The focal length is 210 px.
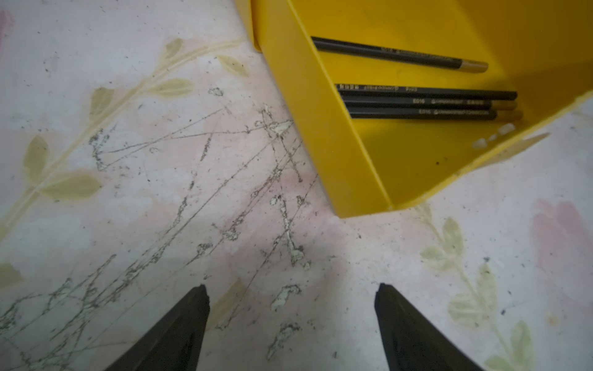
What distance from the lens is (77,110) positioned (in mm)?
130

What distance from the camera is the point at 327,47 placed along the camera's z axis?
14.9cm

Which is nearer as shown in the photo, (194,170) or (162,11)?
(194,170)

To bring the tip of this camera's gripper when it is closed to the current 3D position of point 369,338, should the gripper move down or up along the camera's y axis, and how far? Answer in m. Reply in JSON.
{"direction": "down", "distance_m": 0.032}

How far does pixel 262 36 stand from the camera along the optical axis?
0.132 meters

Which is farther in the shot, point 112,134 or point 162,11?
point 162,11

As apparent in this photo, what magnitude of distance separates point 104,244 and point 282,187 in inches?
4.02

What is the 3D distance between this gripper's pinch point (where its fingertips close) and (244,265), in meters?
0.036

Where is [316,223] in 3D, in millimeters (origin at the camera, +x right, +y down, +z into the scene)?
(15, 25, 129)

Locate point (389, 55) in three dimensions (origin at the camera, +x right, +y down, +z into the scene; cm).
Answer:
(7.2, -8.8, 15.5)

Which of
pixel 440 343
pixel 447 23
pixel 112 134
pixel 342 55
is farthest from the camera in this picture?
pixel 447 23

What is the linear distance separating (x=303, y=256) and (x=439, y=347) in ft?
0.237

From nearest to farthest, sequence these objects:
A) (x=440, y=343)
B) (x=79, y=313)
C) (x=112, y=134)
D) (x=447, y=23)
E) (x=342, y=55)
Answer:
(x=440, y=343) → (x=79, y=313) → (x=112, y=134) → (x=342, y=55) → (x=447, y=23)

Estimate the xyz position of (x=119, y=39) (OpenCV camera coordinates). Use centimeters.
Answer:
(-12.1, -9.2, 14.5)

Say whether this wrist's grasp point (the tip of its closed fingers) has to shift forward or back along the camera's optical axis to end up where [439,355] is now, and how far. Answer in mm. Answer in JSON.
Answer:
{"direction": "back", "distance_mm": 37}

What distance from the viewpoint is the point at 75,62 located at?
0.137 metres

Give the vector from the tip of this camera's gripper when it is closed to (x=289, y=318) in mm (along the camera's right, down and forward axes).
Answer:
(-2, 20, 19)

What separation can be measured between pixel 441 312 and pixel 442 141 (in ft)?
0.349

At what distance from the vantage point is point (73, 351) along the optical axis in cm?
10.1

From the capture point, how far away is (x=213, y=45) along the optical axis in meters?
0.153

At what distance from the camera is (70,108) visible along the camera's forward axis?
0.130 metres

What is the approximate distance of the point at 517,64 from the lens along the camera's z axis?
0.162 meters

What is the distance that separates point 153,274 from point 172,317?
0.050 m

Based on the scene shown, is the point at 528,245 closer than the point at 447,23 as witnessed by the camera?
Yes

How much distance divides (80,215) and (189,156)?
0.064 meters

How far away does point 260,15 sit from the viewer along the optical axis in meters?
0.121

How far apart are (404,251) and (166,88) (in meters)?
0.185
